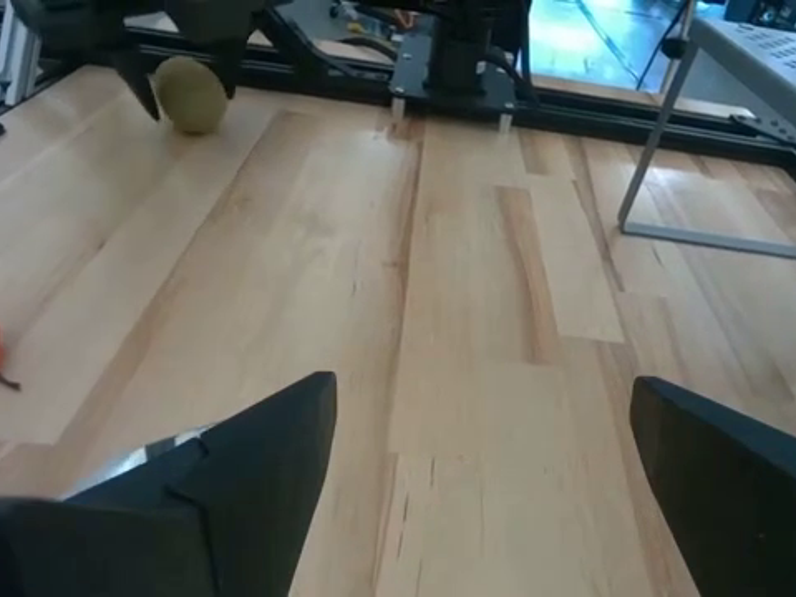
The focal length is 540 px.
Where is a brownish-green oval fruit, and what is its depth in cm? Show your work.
Location: (188, 85)
Opposite edges: (163, 108), (218, 81)
Span in pixels = √((218 - 163)² + (108 - 81)²) = 61 px
Real span ≈ 4.8 cm
Distance from the camera = focal length × real span / span in pixels = 540 × 4.8 / 61 = 42.5 cm
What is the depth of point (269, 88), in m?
0.54
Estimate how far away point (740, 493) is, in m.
0.07
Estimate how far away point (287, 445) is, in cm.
8.1
